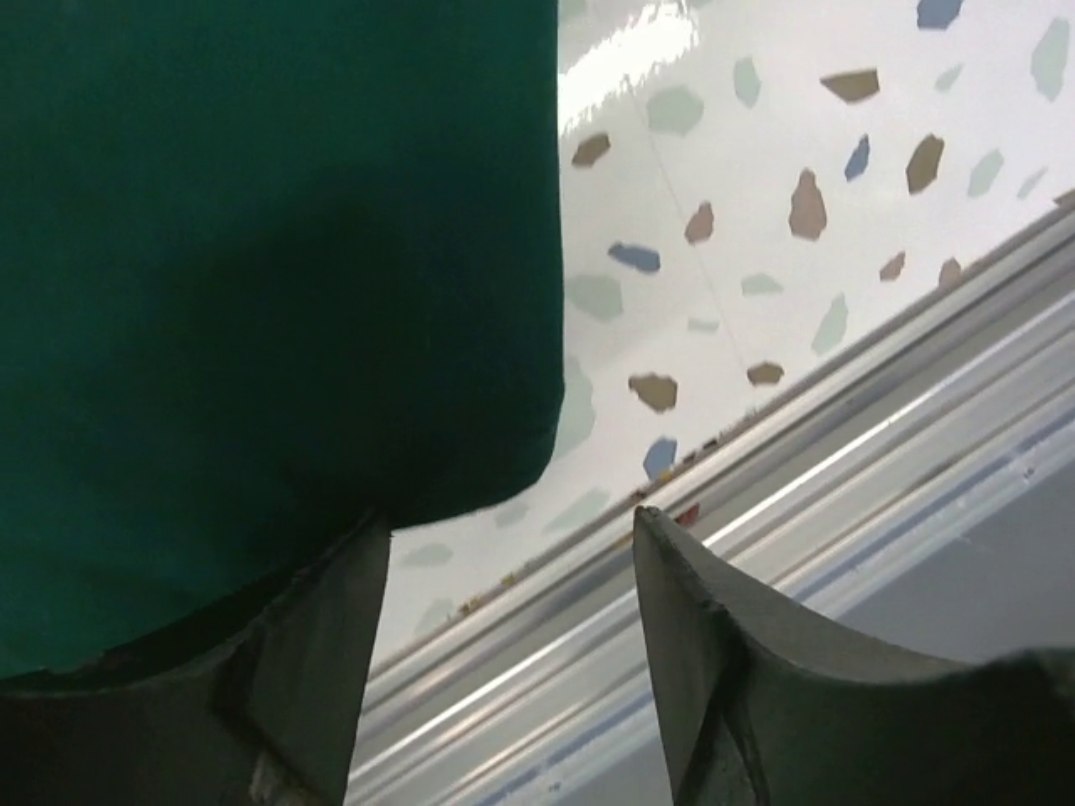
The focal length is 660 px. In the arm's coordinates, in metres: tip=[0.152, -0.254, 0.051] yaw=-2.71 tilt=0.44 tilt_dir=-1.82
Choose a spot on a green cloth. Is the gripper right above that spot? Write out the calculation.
Green cloth: pixel (281, 294)
Where the gripper would land: (486, 454)
Gap right in the picture ≈ -0.042 m
Gap up in the picture ≈ 0.048 m
Picture right, in the arm's axes = (cos(yaw), sin(yaw)) = (cos(-2.71), sin(-2.71)) = (-0.908, -0.418)
Picture up, in the arm's axes = (-sin(yaw), cos(yaw)) = (0.418, -0.908)
Move = gap right · picture right + gap up · picture up = -0.042 · (-0.908, -0.418) + 0.048 · (0.418, -0.908) = (0.058, -0.026) m
Goal = tip + move = (0.152, -0.254) + (0.058, -0.026) = (0.210, -0.280) m
Length of the move = √(0.058² + (-0.026)²) = 0.064 m
Lined up (within 0.02 m)? 0.064 ≥ 0.02, so no
